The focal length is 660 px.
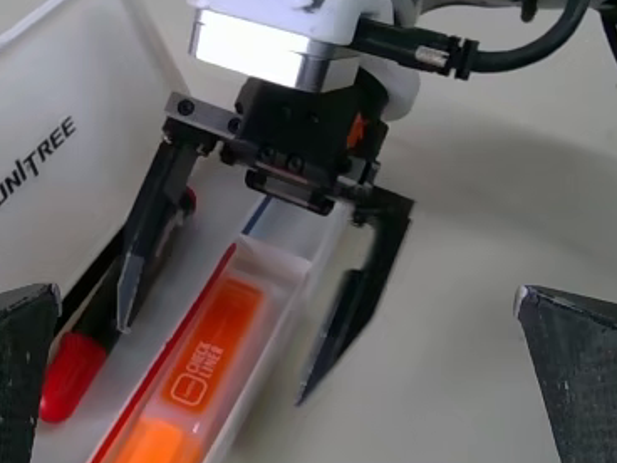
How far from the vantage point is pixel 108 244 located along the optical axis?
283mm

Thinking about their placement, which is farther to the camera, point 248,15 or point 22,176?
point 22,176

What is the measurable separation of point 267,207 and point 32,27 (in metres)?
0.132

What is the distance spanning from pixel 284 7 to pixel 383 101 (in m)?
0.079

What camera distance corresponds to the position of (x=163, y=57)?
12.56 inches

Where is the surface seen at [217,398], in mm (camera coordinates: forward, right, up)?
(246, -34, -63)

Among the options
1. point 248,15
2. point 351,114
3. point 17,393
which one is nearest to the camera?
point 17,393

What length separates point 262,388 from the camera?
26.8 cm

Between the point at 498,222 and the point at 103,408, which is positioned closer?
the point at 103,408

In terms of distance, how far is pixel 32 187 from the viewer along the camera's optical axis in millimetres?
255

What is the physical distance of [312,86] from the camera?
0.184m

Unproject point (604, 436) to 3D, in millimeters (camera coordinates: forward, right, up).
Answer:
(82, 35, -25)

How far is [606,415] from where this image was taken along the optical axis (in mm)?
82

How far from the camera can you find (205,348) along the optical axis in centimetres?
25.7

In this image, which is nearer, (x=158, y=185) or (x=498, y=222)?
(x=158, y=185)

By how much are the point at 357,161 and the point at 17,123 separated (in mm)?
132

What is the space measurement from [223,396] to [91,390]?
5.1cm

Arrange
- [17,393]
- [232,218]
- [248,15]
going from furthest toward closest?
[232,218] → [248,15] → [17,393]

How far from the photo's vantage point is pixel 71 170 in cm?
27.2

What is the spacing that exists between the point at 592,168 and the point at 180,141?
9.96 inches

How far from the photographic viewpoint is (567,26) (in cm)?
21.9

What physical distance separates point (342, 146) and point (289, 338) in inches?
3.78

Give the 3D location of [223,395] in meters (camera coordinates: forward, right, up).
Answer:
(0.249, -0.032, -0.062)
